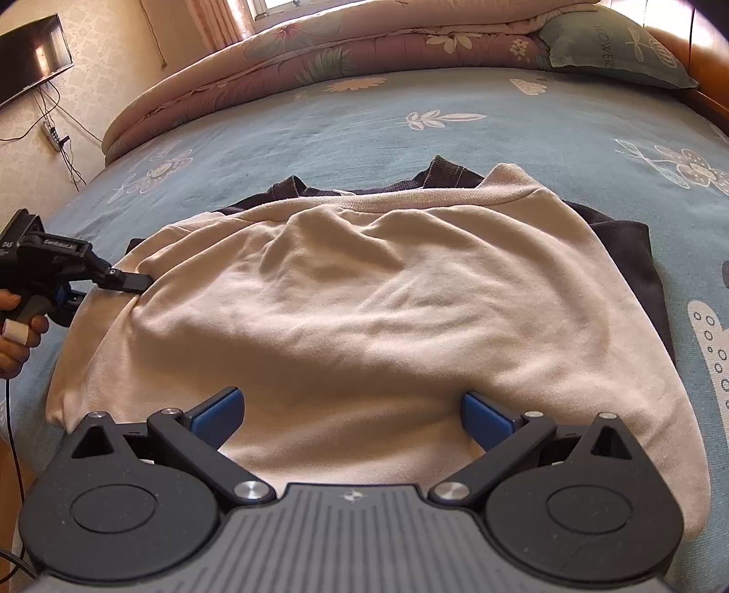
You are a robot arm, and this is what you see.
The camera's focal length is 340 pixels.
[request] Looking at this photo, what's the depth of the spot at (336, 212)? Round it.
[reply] 23 cm
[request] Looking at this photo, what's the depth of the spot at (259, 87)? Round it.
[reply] 82 cm
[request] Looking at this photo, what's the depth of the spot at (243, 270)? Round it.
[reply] 23 cm
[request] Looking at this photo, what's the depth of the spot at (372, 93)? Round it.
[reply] 58 cm
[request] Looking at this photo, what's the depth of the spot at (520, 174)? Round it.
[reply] 23 cm
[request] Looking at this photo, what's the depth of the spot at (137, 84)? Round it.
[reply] 159 cm
